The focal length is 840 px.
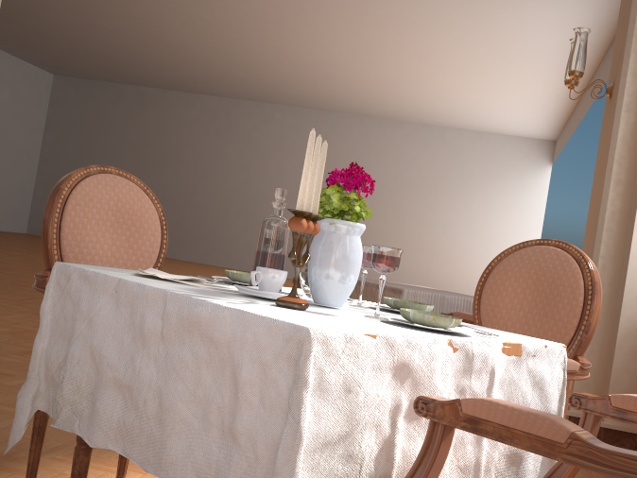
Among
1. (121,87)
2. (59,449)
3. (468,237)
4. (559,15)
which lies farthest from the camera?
(121,87)

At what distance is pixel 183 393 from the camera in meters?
1.39

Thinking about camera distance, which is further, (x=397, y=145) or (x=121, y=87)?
(x=121, y=87)

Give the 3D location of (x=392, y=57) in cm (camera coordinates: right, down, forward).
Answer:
(118, -290, 1331)

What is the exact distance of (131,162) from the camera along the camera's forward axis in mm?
20372

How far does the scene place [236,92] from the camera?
18980 mm

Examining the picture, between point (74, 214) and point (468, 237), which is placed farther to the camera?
point (468, 237)

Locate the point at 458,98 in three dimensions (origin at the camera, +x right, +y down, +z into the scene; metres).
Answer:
(2.64, -2.64, 15.67)

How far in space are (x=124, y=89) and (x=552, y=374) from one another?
19884mm

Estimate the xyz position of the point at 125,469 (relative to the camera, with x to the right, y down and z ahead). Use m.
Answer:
(-0.56, 0.66, 2.43)

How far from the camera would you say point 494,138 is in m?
18.7

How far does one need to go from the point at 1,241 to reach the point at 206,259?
5.61 meters

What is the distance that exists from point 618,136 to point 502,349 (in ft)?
10.5

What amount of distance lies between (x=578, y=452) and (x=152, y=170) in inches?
779

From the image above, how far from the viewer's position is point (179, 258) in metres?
20.0

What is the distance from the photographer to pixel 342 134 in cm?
1940

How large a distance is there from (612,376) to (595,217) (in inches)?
35.1

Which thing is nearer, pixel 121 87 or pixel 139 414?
pixel 139 414

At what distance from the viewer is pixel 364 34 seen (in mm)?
12229

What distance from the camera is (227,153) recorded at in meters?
19.9

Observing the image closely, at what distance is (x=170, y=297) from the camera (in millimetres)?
1458

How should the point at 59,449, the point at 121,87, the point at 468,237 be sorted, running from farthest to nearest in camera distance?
the point at 121,87, the point at 468,237, the point at 59,449

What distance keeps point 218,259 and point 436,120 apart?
6.02 m
